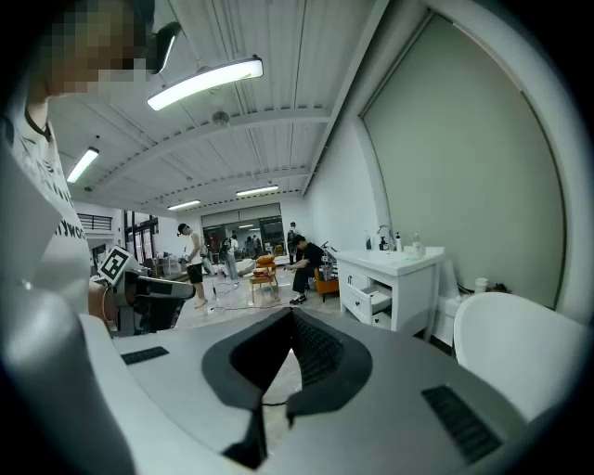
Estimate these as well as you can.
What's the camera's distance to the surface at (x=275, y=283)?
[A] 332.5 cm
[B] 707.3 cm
A
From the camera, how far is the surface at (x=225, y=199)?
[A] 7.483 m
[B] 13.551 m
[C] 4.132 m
C
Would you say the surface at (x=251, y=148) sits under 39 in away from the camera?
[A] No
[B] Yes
A
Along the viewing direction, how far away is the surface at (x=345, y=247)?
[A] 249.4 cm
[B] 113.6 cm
A
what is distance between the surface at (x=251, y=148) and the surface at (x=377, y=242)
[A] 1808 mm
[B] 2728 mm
B
